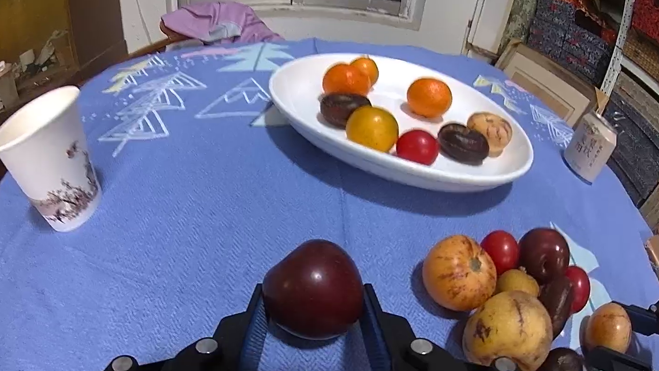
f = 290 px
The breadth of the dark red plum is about 37 millimetres.
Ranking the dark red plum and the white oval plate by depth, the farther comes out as the white oval plate.
